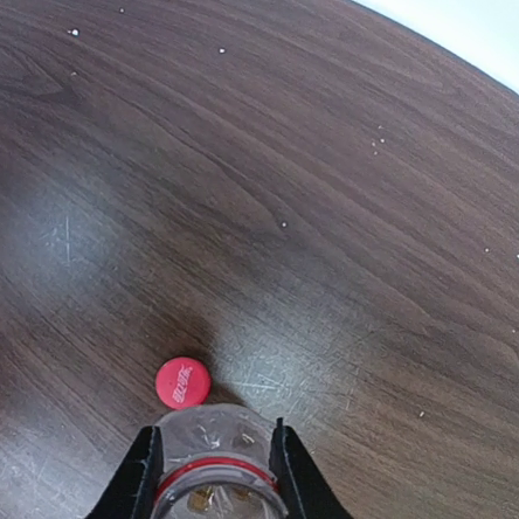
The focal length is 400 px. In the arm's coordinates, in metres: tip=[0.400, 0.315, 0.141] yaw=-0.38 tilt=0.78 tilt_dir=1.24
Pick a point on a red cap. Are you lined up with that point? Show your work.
Red cap: at (184, 379)
Where the gripper would land if lowered vertically: (227, 413)
Error right in the picture ≈ -0.023 m
Error up in the picture ≈ 0.020 m
Picture right, in the arm's axes = (cos(yaw), sin(yaw)) = (cos(-0.38), sin(-0.38)) = (0.929, -0.371)
Picture up, in the arm's axes = (-sin(yaw), cos(yaw)) = (0.371, 0.929)
Move = error right × picture right + error up × picture up = -0.023 × (0.929, -0.371) + 0.020 × (0.371, 0.929) = (-0.014, 0.027) m
Goal = tip + move = (0.400, 0.315) + (-0.014, 0.027) = (0.386, 0.342) m
Distance to move = √((-0.014)² + 0.027²) = 0.030 m
Lined up (within 0.02 m)? 0.030 ≥ 0.02, so no
